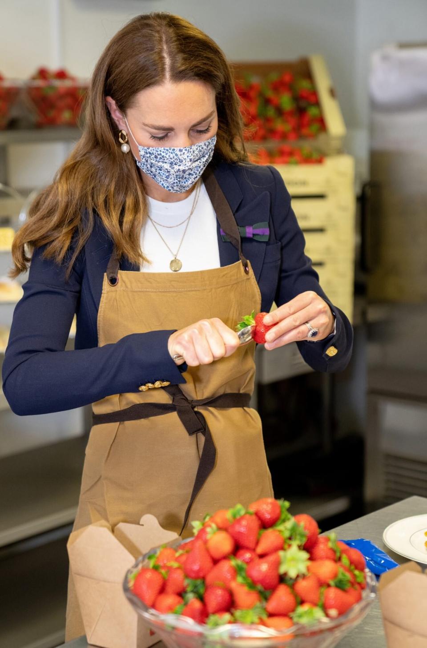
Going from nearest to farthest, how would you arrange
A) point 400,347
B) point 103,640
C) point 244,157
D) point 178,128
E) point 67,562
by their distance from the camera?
point 103,640 < point 178,128 < point 244,157 < point 67,562 < point 400,347

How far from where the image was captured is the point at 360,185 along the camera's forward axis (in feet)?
12.3

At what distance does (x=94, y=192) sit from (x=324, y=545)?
32.1 inches

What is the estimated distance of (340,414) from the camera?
3.88 m

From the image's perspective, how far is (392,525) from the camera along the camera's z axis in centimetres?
135

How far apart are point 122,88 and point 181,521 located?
0.77 metres

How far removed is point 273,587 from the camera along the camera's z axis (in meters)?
0.83

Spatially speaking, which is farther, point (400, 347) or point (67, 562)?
point (400, 347)

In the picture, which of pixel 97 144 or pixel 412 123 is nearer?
pixel 97 144

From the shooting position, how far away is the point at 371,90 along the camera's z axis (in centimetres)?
304

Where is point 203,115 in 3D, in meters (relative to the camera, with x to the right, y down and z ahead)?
(-0.02, -0.36, 1.34)

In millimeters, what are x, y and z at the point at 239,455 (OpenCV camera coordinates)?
(47, 243, 1426)

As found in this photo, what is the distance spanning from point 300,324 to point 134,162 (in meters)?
0.45

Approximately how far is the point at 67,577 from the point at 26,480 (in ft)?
1.20

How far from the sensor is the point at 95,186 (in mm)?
1445

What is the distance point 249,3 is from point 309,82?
50 centimetres

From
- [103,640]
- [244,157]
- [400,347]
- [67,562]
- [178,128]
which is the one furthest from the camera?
[400,347]

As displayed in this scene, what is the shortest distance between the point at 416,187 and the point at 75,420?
1.56m

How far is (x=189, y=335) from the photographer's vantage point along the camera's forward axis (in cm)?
117

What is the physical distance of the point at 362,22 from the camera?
12.5 ft

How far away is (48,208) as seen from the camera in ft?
4.66

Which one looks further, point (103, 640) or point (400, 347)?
point (400, 347)

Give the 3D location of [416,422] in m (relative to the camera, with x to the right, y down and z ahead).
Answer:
(0.83, 0.40, 3.15)
